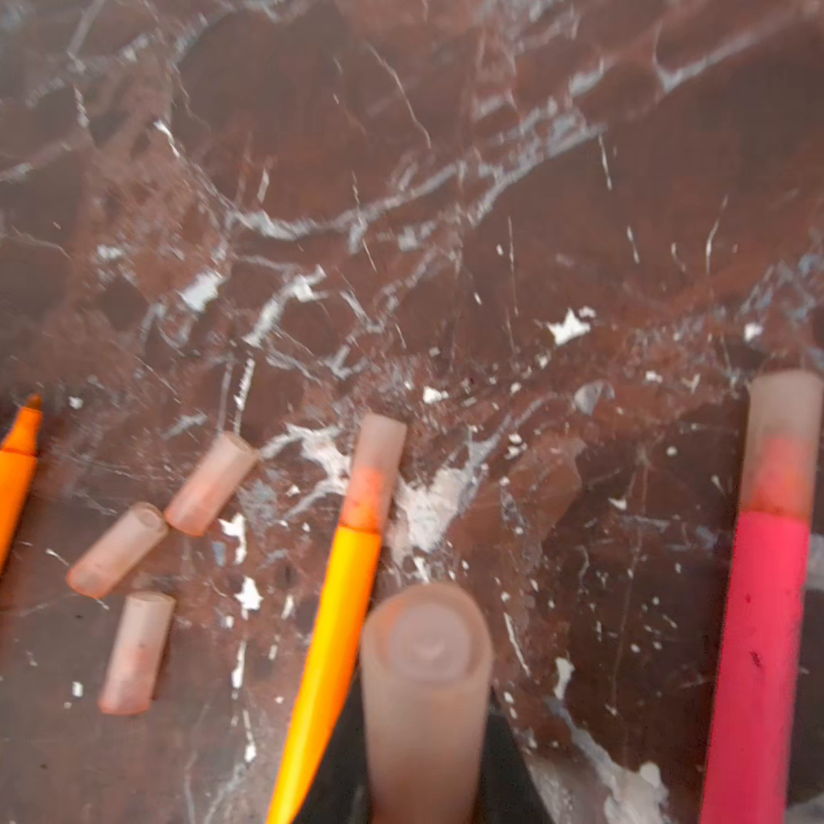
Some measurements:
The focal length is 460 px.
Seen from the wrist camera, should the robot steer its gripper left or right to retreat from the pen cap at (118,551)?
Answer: right
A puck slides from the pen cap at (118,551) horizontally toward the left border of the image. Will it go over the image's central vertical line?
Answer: no
